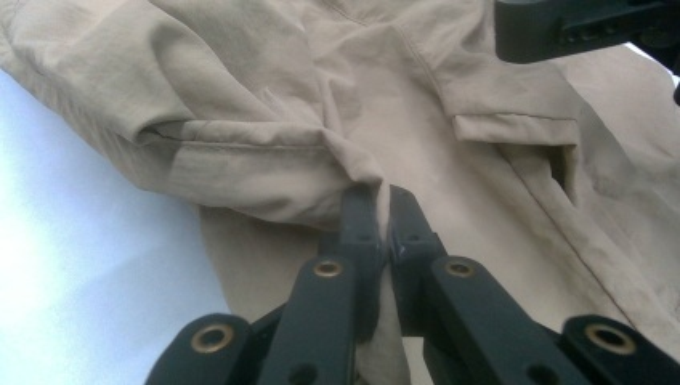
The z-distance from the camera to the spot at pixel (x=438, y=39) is 217 mm.
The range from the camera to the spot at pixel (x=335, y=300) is 62 mm.
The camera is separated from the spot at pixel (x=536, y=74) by 180 mm.
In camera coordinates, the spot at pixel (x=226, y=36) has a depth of 139 mm.
